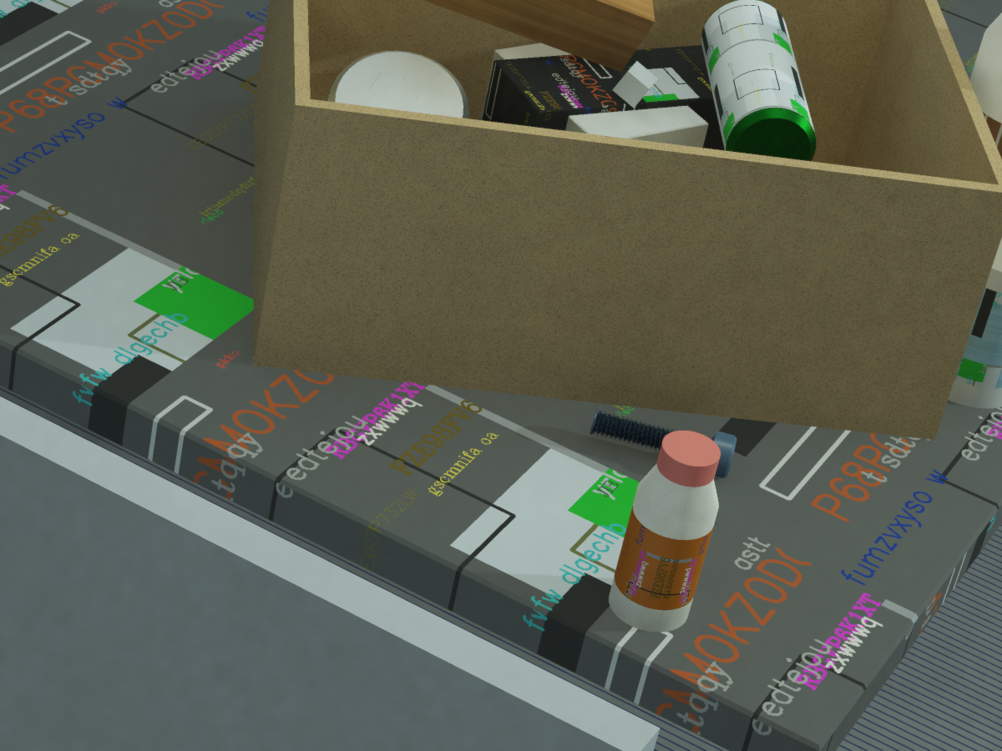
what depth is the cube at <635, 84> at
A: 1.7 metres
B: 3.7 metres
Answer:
A
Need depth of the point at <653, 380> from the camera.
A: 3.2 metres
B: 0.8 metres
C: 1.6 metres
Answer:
C
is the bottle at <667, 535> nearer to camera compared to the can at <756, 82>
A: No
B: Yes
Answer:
B
